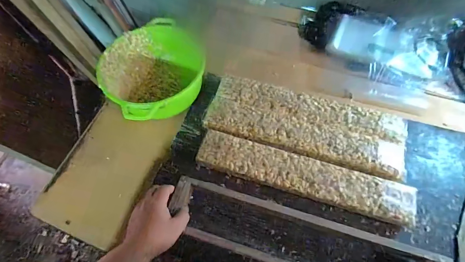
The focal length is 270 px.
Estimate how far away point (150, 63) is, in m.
0.531
